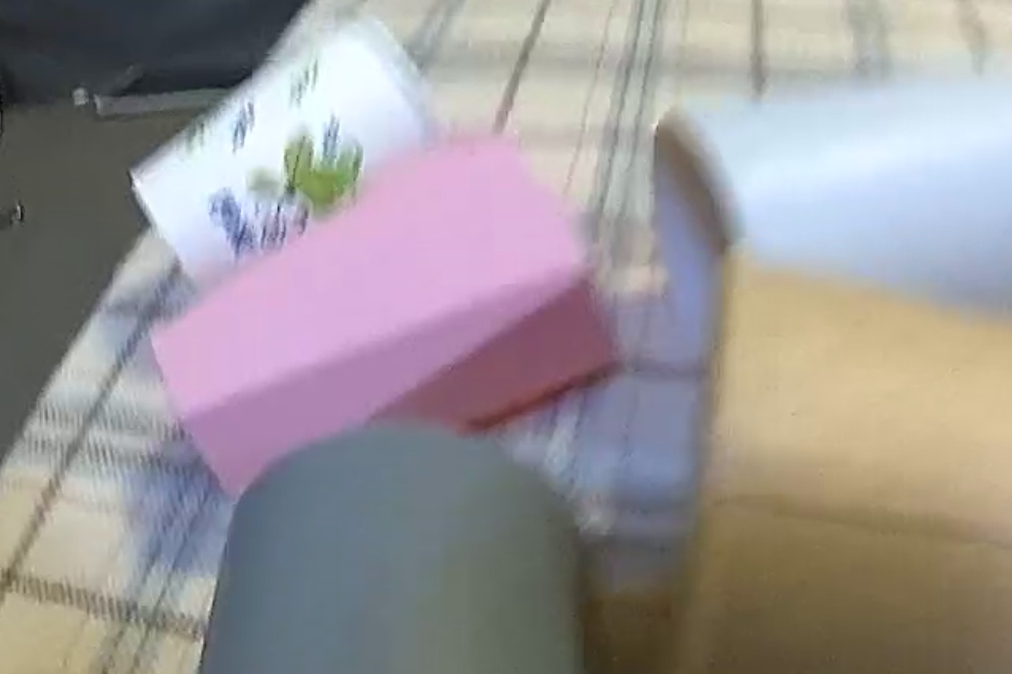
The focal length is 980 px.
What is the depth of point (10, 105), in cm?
90.3
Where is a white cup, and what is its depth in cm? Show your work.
Position in the image: (332, 108)
Edges: (162, 237), (410, 58)
Span in pixels = √((410 - 162)² + (237 - 58)²) = 306 px
Real span ≈ 8.4 cm
Depth = focal length · real span / span in pixels = 980 · 8.4 / 306 = 26.9 cm
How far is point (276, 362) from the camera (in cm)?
20.9
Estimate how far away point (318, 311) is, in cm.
21.1
